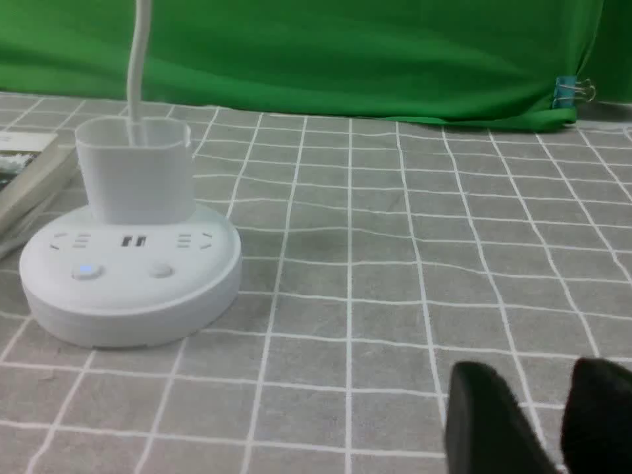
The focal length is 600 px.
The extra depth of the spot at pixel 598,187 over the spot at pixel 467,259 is 0.111 meters.
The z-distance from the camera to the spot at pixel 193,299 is 0.353 meters.
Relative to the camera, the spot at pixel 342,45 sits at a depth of 0.639 meters.
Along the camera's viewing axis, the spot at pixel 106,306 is 0.339 meters out.
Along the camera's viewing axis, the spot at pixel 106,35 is 0.655 meters out.
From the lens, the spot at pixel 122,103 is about 0.666 meters away.
